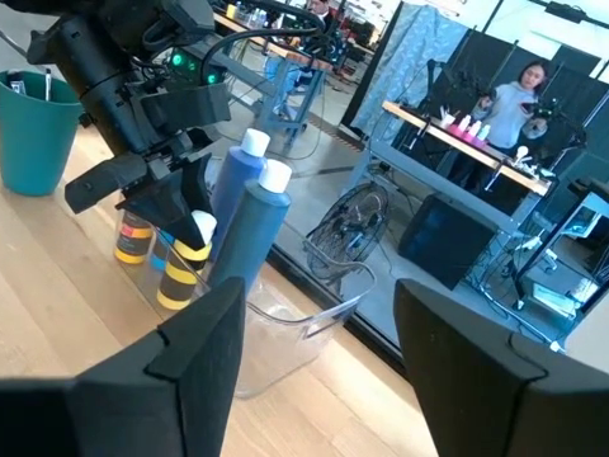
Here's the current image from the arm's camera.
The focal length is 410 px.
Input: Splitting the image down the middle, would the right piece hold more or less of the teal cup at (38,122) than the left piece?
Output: less
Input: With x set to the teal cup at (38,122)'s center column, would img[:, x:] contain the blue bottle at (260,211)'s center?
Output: yes
